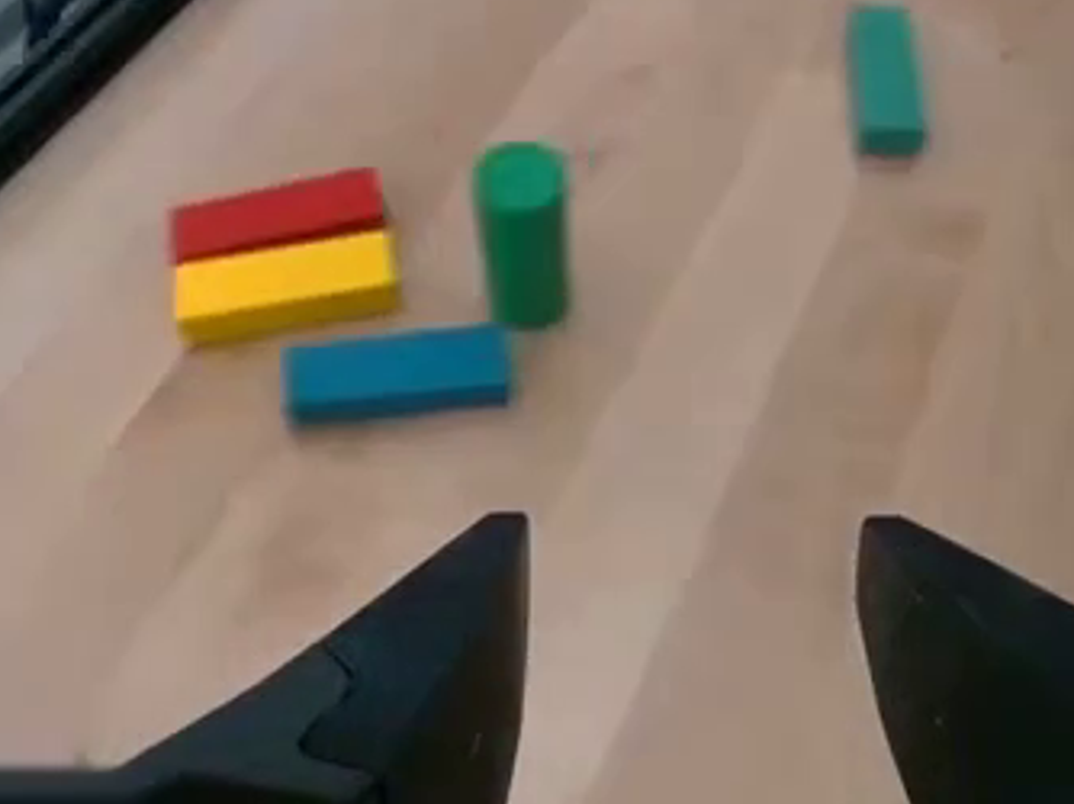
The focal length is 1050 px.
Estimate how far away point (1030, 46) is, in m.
0.437
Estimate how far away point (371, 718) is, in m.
0.065
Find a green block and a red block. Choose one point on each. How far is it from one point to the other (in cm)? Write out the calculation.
Green block: pixel (879, 30), depth: about 42.5 cm
Red block: pixel (319, 207), depth: about 37.2 cm
Difference in the image plane: about 23.0 cm
Depth difference = 42.5 - 37.2 = 5.3 cm
Distance = sqrt(difference in the image plane^2 + depth difference^2) = sqrt(23.0^2 + 5.3^2) = 23.6 cm
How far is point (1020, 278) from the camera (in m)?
0.372
